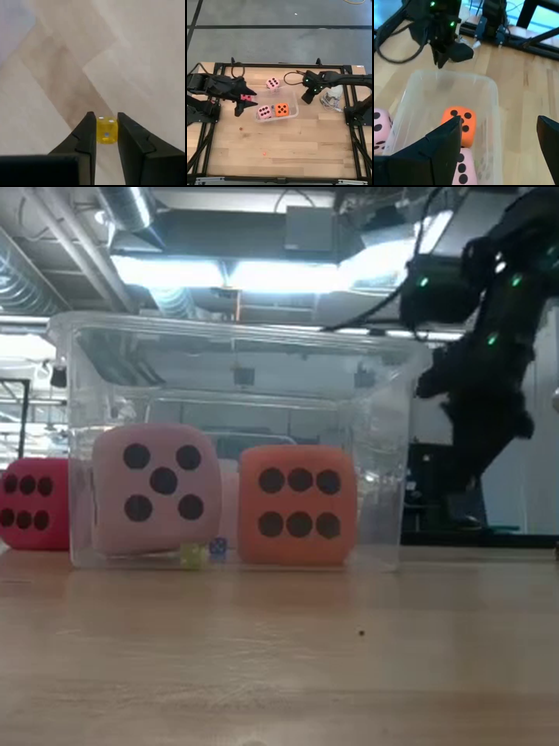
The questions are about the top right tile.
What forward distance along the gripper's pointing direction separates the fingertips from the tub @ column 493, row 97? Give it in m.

Approx. 0.234 meters.

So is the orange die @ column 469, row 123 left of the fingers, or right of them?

Should be left.

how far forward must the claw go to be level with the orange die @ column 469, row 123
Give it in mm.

232 millimeters along the approach axis.

